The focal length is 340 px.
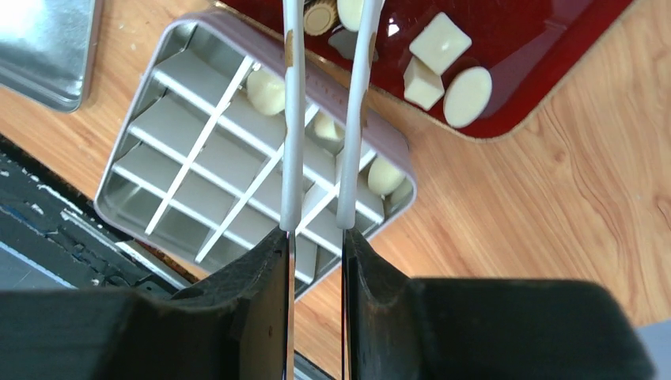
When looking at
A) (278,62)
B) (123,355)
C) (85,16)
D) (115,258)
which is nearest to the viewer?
(123,355)

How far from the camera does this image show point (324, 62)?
0.219 meters

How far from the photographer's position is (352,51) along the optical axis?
218 mm

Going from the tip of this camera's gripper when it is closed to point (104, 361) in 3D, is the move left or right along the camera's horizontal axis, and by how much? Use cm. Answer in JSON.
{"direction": "left", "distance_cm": 1.6}

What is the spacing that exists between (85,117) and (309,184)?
0.193m

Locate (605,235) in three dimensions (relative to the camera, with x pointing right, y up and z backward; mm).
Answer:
(248, -43, -305)

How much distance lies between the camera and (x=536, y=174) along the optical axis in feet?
0.901

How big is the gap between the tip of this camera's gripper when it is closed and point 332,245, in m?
0.121

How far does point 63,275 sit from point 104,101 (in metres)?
0.256

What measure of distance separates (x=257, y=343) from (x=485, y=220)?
0.275 meters

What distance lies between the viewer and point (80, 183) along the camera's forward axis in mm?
318

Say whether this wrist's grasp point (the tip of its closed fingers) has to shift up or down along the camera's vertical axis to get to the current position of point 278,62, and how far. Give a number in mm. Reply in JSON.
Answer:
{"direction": "up", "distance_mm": 92}

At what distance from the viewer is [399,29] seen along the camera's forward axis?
0.219 metres

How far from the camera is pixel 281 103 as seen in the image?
0.231 metres

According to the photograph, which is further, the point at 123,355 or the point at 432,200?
the point at 432,200

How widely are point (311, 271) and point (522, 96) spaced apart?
213 mm

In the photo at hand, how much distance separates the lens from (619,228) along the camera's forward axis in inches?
11.77

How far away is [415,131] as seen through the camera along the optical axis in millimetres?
262

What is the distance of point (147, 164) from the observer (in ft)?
0.855

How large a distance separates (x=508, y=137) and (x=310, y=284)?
0.199 meters

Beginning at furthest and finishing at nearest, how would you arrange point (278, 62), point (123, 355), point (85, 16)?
point (85, 16) → point (278, 62) → point (123, 355)

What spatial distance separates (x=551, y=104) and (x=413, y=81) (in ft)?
0.376

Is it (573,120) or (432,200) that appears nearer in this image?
(573,120)

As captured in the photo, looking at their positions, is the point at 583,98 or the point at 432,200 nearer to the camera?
the point at 583,98

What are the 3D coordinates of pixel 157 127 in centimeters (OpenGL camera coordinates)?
(-12.0, 4.1, -23.1)

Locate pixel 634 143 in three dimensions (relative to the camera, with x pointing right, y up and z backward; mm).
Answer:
(228, 33, -253)

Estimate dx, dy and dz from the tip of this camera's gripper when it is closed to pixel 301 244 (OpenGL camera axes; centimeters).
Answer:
(-2.2, -3.4, -16.8)
